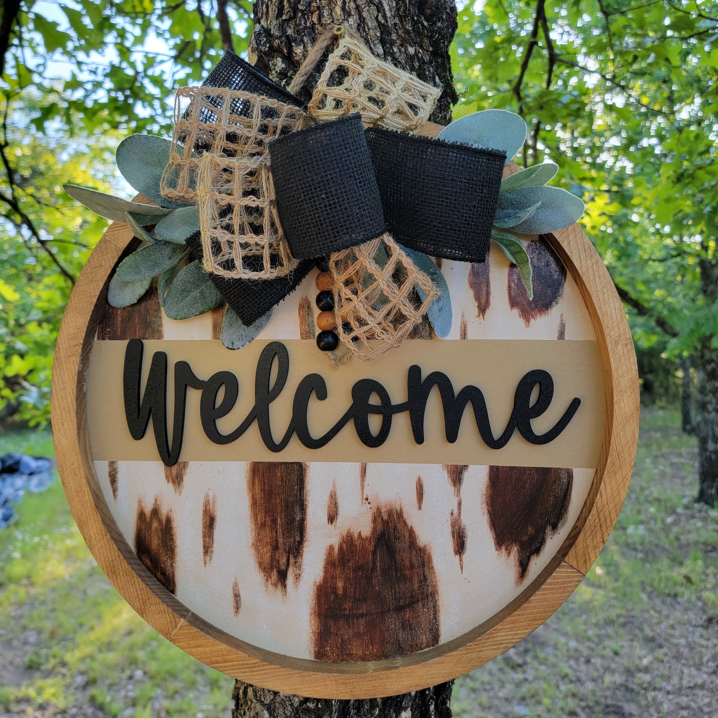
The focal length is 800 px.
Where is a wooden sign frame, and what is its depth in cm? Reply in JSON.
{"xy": [388, 671], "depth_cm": 49.0}
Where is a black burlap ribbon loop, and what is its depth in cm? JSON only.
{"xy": [327, 187], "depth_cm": 41.7}
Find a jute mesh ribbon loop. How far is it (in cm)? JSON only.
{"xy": [222, 131], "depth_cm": 44.5}
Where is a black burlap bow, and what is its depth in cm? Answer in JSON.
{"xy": [337, 196], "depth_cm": 41.6}
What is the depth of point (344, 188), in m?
0.42
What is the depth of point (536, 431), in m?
0.51
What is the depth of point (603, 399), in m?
0.51
